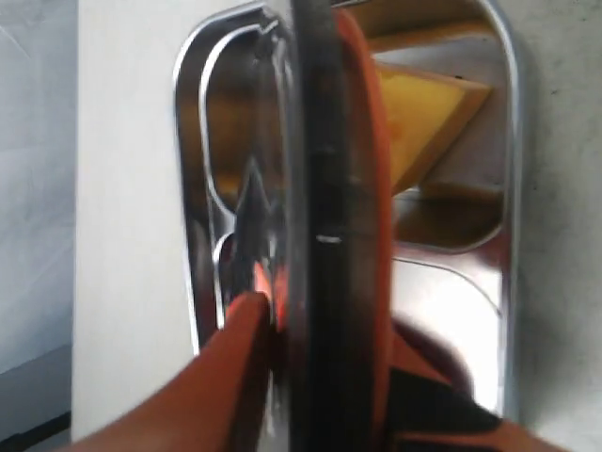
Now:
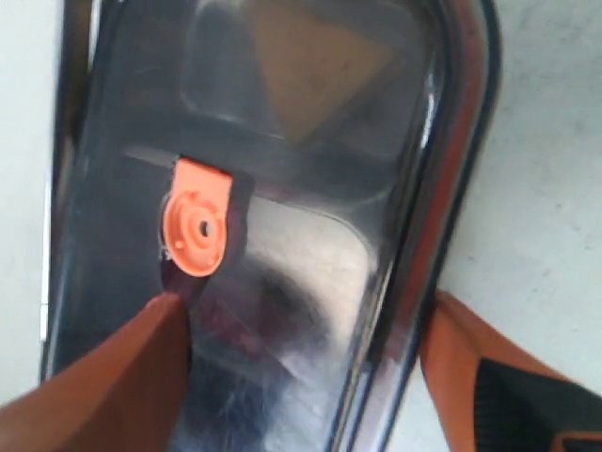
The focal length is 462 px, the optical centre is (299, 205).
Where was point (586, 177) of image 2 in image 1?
out of view
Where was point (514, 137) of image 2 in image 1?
out of view
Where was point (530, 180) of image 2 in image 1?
out of view
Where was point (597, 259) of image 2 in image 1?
out of view
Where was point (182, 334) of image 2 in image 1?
on the gripper
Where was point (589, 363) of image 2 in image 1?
out of view
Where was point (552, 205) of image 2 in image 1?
out of view
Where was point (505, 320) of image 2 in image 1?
out of view
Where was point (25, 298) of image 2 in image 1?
hidden
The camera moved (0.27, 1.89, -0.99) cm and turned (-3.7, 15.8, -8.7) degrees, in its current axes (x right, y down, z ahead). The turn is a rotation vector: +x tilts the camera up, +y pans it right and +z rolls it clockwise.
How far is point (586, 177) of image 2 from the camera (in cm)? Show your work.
Match in image 1: out of view, so can't triangulate
Depth ≈ 16.6 cm
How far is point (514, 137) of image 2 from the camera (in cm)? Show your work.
Match in image 1: out of view, so can't triangulate
Depth ≈ 17.3 cm
